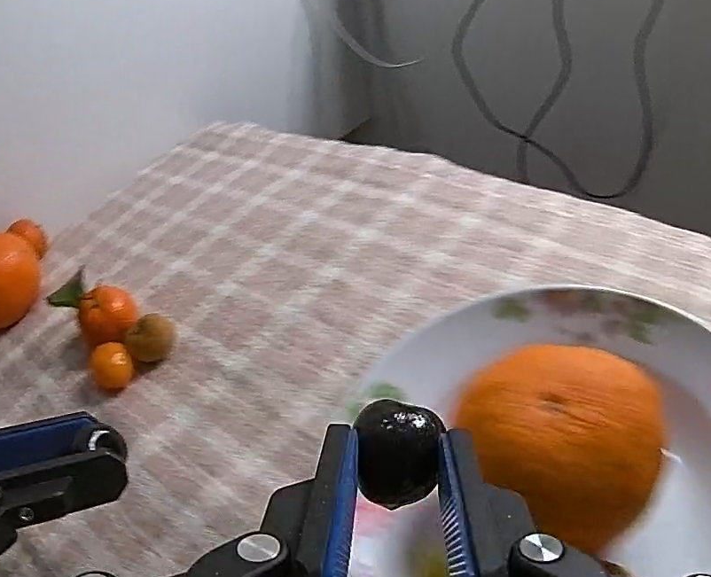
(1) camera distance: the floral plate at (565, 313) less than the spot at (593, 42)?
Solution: Yes
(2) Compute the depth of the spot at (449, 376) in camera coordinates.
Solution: Approx. 219mm
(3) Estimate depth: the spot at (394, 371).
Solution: Approx. 215mm
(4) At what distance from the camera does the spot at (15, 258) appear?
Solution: Approx. 323mm
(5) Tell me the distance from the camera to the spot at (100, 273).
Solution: Approx. 357mm
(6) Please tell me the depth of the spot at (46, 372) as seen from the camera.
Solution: Approx. 290mm
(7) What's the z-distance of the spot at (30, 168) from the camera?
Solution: Approx. 400mm
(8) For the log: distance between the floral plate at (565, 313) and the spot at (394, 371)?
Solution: Approx. 78mm
